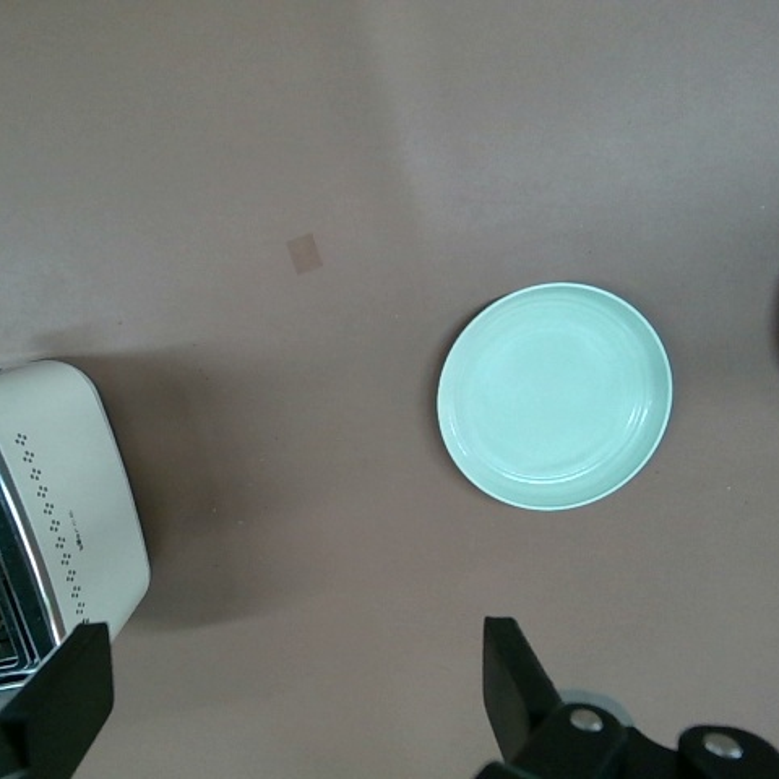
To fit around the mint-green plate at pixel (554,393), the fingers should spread 200 millimetres.
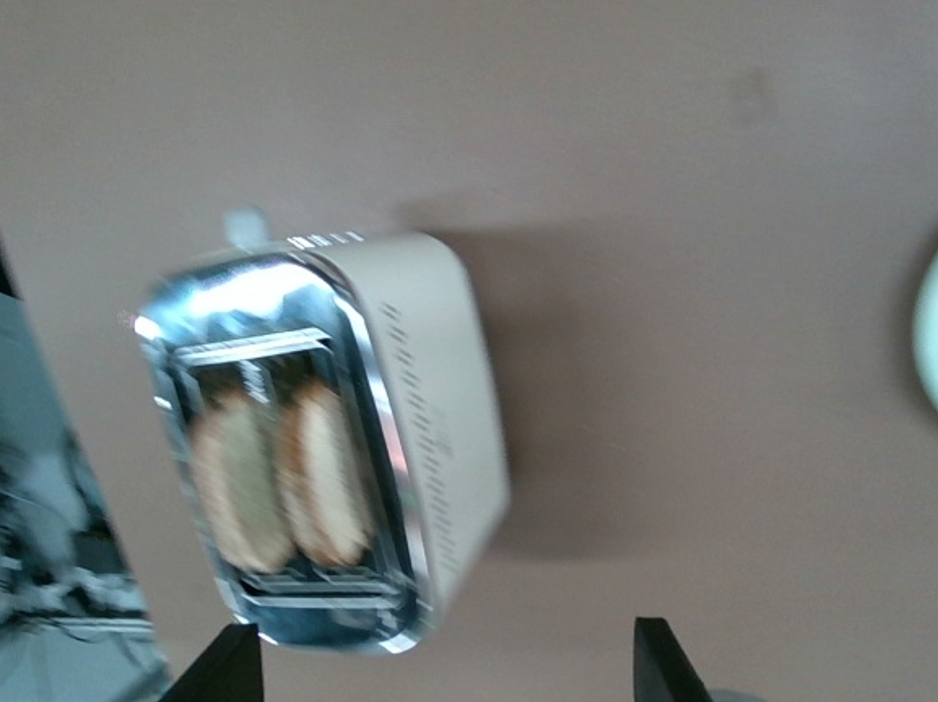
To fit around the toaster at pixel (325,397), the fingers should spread 220 millimetres.
